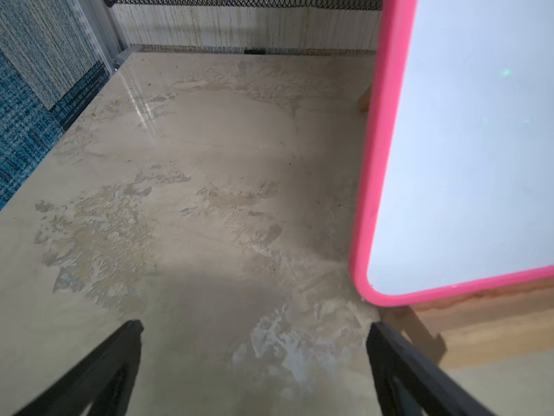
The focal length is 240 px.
Question: Work out how far the gripper fingertips are from the pink-framed whiteboard at (480, 158). A rough figure will do.
Answer: 10 centimetres

